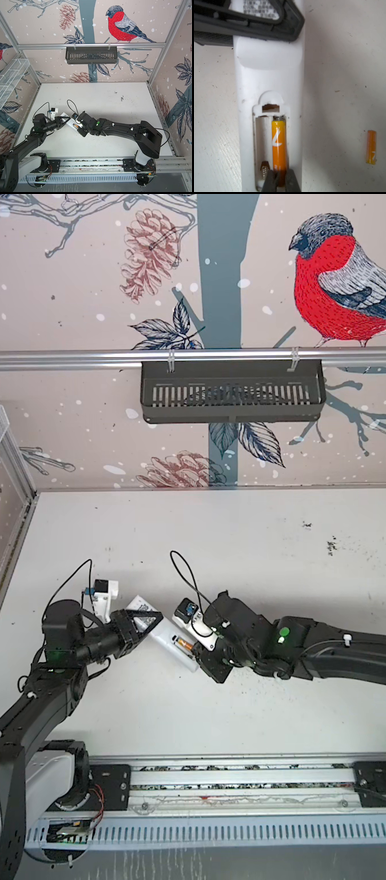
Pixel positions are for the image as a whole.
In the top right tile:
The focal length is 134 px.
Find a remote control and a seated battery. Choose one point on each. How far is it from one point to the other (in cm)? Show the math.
Remote control: at (268, 69), depth ~ 8.8 cm
Seated battery: at (279, 147), depth ~ 9.3 cm
Difference across the image ~ 5.0 cm
Depth difference = 9.3 - 8.8 = 0.5 cm
Total distance = sqrt(difference across the image**2 + depth difference**2) = sqrt(5.0**2 + 0.5**2) = 5.0 cm
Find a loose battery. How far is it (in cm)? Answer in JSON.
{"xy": [371, 147], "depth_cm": 18.6}
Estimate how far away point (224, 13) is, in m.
0.071
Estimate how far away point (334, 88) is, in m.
0.220
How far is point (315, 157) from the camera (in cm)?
19.5
